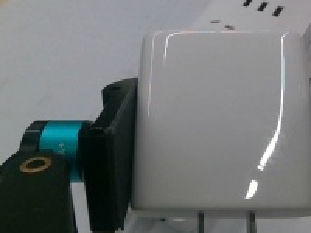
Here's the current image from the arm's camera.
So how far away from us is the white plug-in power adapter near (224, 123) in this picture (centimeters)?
Maybe 8.9 centimeters.
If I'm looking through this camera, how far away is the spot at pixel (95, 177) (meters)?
Estimated at 0.077 meters.
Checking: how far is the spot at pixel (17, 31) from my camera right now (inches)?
Somewhere near 14.7 inches.
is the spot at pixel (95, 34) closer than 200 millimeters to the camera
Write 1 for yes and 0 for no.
0
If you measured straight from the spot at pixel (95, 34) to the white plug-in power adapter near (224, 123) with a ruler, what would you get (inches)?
My estimate is 11.1 inches.
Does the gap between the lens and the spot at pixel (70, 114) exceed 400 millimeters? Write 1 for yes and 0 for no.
0
